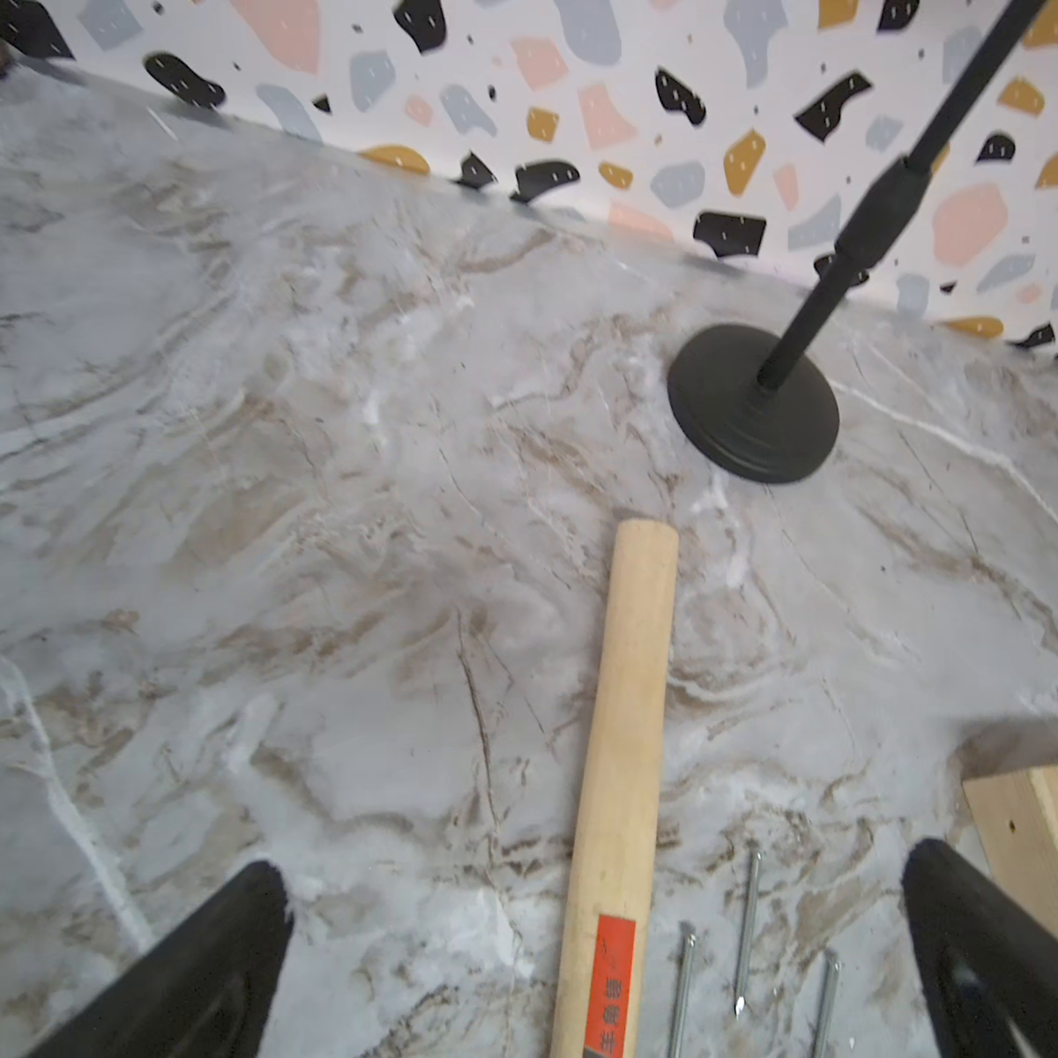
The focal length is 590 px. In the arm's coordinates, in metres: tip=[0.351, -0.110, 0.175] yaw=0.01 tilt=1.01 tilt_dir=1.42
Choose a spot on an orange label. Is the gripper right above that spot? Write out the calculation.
Orange label: at (615, 931)
Spot straight below the gripper: (471, 905)
Offset right in the image: about 0.051 m
Offset up in the image: about -0.009 m
Image right, in the arm's axes = (cos(yaw), sin(yaw)) = (cos(0.01), sin(0.01)) = (1.000, 0.010)
Image up, in the arm's axes = (-sin(yaw), cos(yaw)) = (-0.010, 1.000)
Move = offset right * image right + offset up * image up = 0.051 * (1.000, 0.010) + (-0.009) * (-0.010, 1.000) = (0.051, -0.008) m
Target = tip + move = (0.351, -0.110) + (0.051, -0.008) = (0.402, -0.118) m
Length of the move = sqrt(0.051^2 + (-0.008)^2) = 0.052 m
Lined up (within 0.02 m)? 0.052 >= 0.02, so no
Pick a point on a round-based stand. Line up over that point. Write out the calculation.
Round-based stand: at (763, 431)
Spot straight below the gripper: (471, 905)
Offset right in the image: about 0.149 m
Offset up in the image: about 0.229 m
Image right, in the arm's axes = (cos(yaw), sin(yaw)) = (cos(0.01), sin(0.01)) = (1.000, 0.010)
Image up, in the arm's axes = (-sin(yaw), cos(yaw)) = (-0.010, 1.000)
Move = offset right * image right + offset up * image up = 0.149 * (1.000, 0.010) + 0.229 * (-0.010, 1.000) = (0.147, 0.230) m
Target = tip + move = (0.351, -0.110) + (0.147, 0.230) = (0.498, 0.120) m
Length of the move = sqrt(0.147^2 + 0.230^2) = 0.273 m
Already lined up (within 0.02 m)? 0.273 >= 0.02, so no
